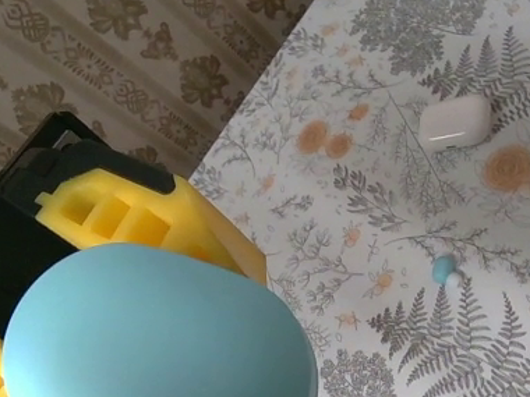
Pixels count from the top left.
Horizontal direction for moving the charging case at (161, 365) to the teal earbud at (444, 269)? (left/right)

right

Horizontal direction for moving the pale earbud at (456, 121) to the charging case at (161, 365)? (left/right)

left

In the robot's view, is the pale earbud at (456, 121) wider than 2.4cm? Return a boolean.

True

